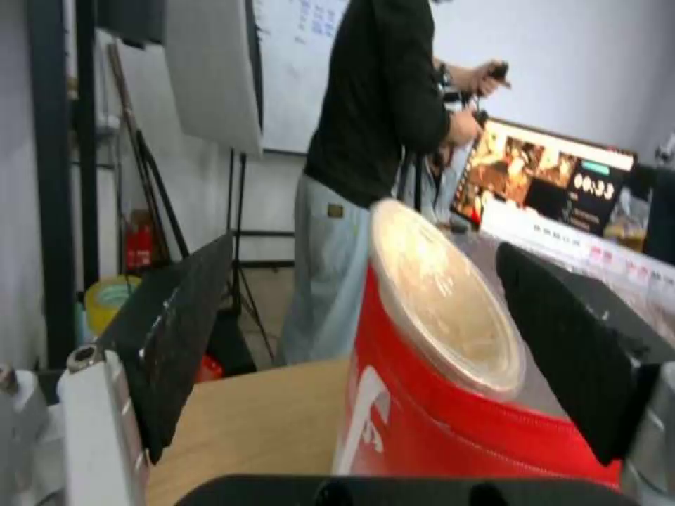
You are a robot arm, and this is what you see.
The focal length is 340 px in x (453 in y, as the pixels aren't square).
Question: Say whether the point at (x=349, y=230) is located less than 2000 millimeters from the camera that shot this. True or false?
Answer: True.

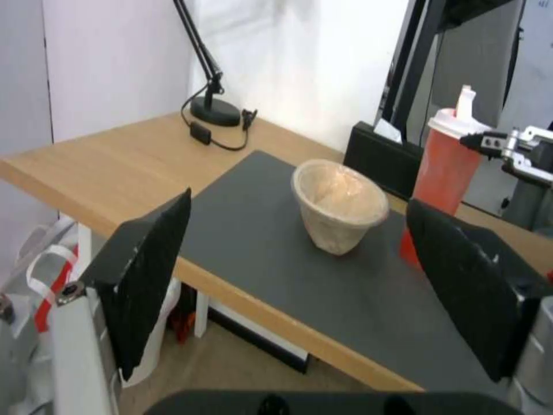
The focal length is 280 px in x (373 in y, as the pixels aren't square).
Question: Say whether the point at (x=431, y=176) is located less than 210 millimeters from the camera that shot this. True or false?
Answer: False.

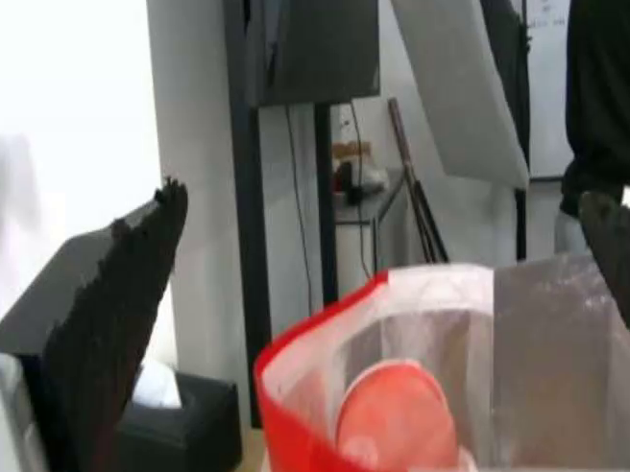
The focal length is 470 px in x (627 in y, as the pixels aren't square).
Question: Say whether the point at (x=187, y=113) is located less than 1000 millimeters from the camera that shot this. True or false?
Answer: True.

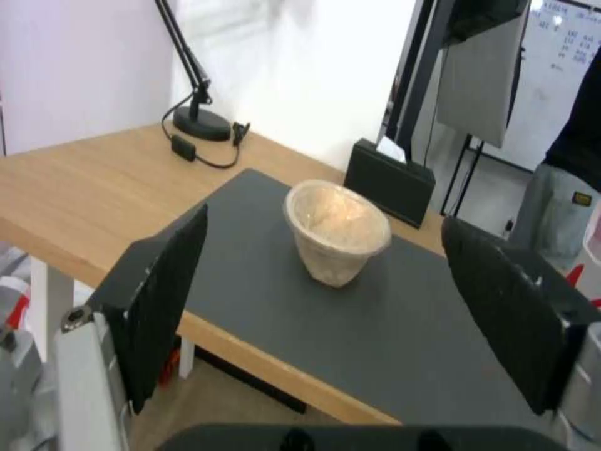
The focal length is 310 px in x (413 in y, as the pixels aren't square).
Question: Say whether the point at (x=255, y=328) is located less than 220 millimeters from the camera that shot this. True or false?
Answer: False.

